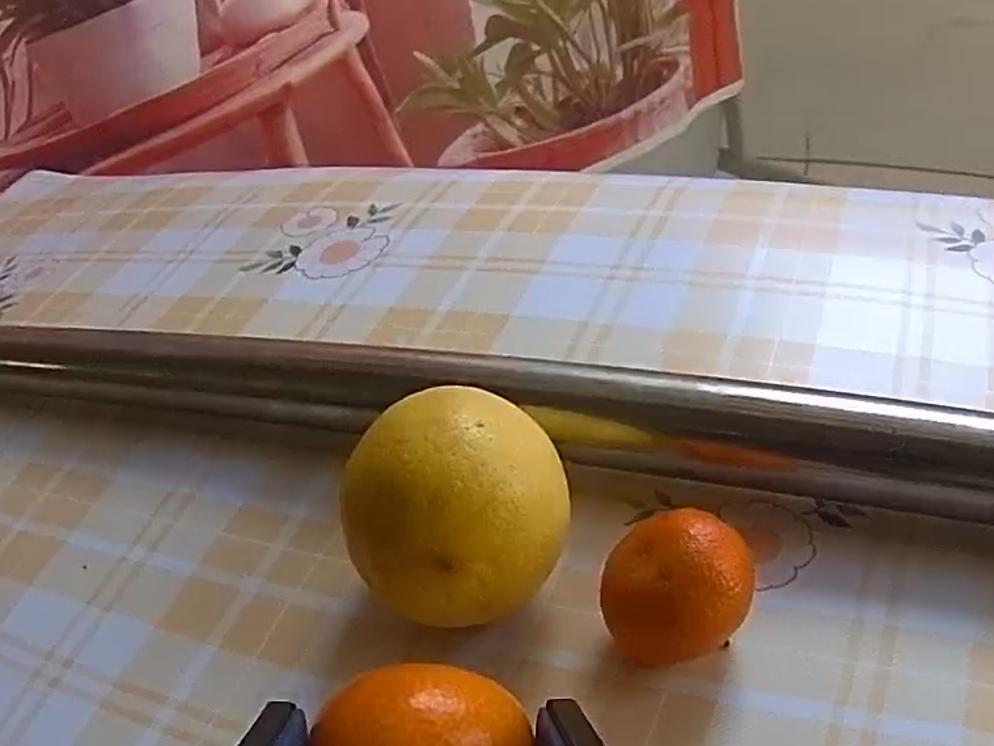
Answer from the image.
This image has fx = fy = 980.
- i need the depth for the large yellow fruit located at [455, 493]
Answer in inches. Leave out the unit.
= 8.4
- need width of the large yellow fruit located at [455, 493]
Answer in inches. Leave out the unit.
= 2.1
